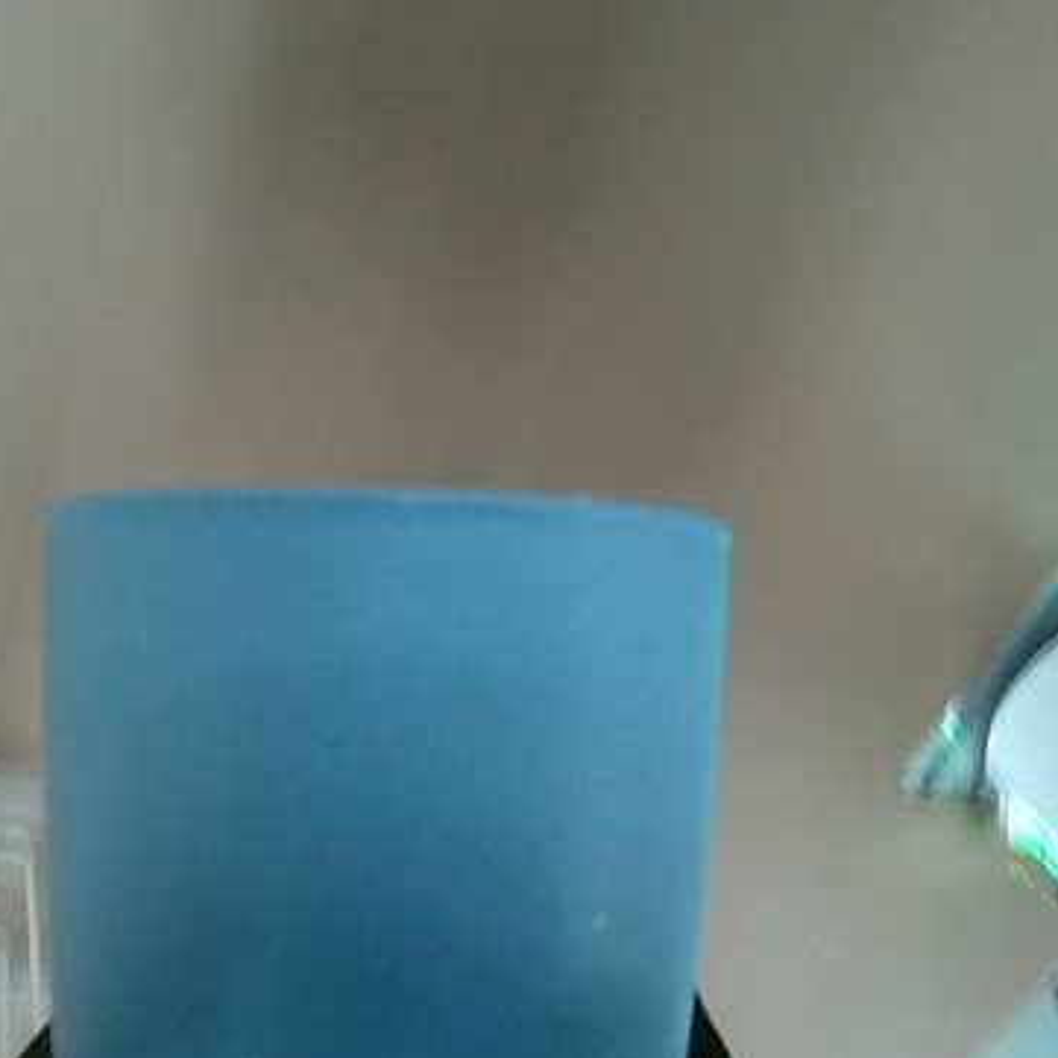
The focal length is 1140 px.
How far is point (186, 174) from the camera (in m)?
0.358
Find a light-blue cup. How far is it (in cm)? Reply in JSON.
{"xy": [382, 742], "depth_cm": 10.8}
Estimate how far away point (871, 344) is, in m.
0.458
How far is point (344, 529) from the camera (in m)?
0.107
